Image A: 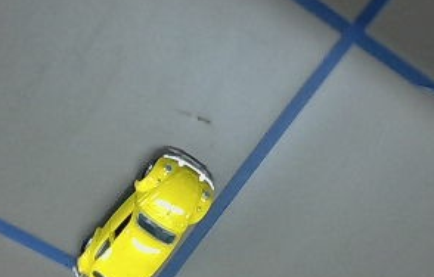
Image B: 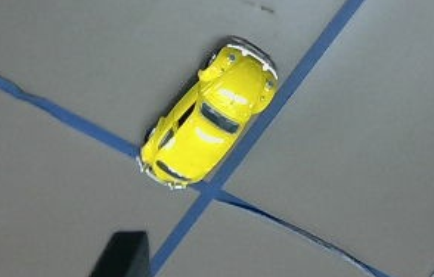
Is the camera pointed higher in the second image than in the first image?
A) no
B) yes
A)
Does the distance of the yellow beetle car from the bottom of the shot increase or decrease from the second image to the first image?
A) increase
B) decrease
B)
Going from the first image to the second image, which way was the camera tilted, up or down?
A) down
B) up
A)
